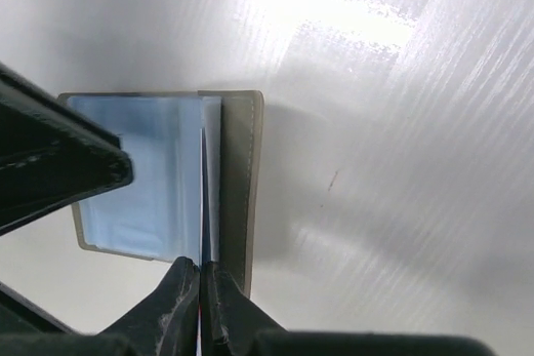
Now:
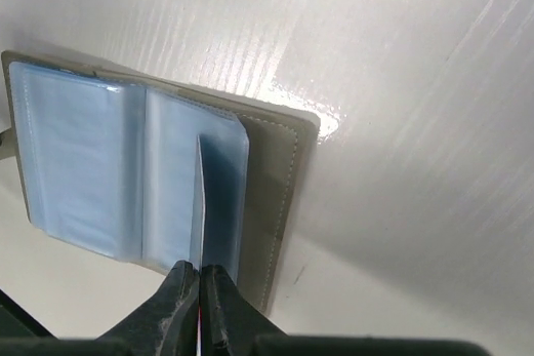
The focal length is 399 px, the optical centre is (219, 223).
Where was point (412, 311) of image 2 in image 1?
[438, 194]
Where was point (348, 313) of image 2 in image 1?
[381, 210]
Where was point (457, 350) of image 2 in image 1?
on the gripper
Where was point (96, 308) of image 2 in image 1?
[118, 273]
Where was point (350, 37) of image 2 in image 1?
out of view
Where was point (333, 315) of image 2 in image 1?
[367, 216]
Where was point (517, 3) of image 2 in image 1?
out of view
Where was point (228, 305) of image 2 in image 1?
on the gripper
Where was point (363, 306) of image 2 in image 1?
[394, 200]
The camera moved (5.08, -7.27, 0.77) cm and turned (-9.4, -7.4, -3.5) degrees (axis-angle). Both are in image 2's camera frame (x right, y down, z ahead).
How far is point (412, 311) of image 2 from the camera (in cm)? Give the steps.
Match in image 1: (438, 194)
Lens distortion: small
Corrected for the turn = (438, 194) rotated by (9.4, 7.4, 3.5) degrees = (521, 138)
Parallax in y = 138 - 311 = -173 px
Pixels from centre = 138 - 223 = -85 px
Depth = (focal length * move down - pixels from centre * move ahead) / parallax = (399 * (-7.27) - (-85) * 0.77) / (-173) = (-2900.73 - (-65.45)) / (-173) = -2835.28 / (-173) = 16.4 cm
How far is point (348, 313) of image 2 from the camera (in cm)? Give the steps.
Match in image 1: (381, 210)
Lens distortion: small
Corrected for the turn = (381, 210) rotated by (9.4, 7.4, 3.5) degrees = (451, 153)
Parallax in y = 153 - 313 = -160 px
Pixels from centre = 153 - 223 = -70 px
Depth = (focal length * move down - pixels from centre * move ahead) / parallax = (399 * (-7.27) - (-70) * 0.77) / (-160) = (-2900.73 - (-53.9)) / (-160) = -2846.83 / (-160) = 17.8 cm
